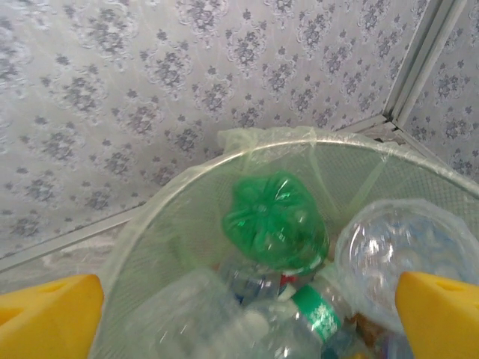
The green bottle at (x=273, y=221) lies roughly 3.4 inches from the fingertips.
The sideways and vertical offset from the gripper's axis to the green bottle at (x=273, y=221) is 0.6 inches right and 1.1 inches down.
